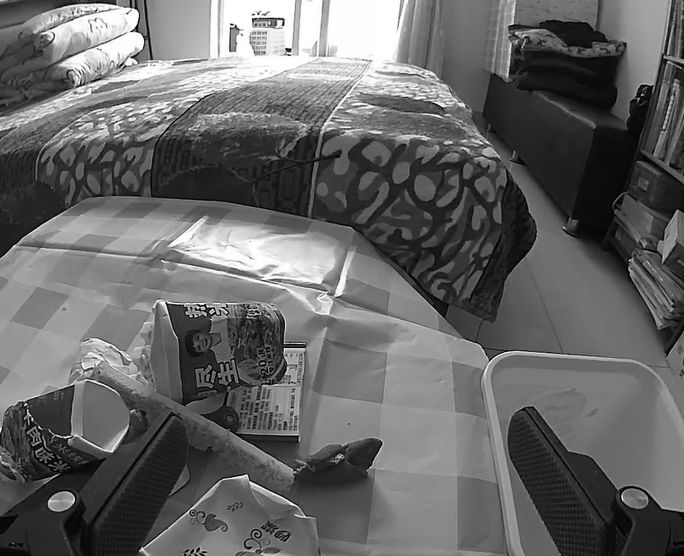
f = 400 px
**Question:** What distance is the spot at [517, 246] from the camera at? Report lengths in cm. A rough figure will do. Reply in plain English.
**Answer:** 60 cm or so.

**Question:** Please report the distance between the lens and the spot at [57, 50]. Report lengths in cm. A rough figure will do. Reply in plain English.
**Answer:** I'd say 116 cm.

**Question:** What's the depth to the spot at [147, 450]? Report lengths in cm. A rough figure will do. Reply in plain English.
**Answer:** That's 8 cm.

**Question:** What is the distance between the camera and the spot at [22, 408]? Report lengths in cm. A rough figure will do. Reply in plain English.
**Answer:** Roughly 18 cm.

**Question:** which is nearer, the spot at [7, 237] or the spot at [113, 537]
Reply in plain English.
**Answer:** Pretty sure it's the spot at [113, 537].

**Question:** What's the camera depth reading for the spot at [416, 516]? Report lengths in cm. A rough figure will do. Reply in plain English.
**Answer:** It's about 22 cm away.

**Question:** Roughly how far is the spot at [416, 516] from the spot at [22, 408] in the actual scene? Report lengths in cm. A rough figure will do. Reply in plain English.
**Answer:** I get 26 cm.

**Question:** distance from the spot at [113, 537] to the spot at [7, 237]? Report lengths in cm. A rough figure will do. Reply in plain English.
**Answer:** approx 97 cm

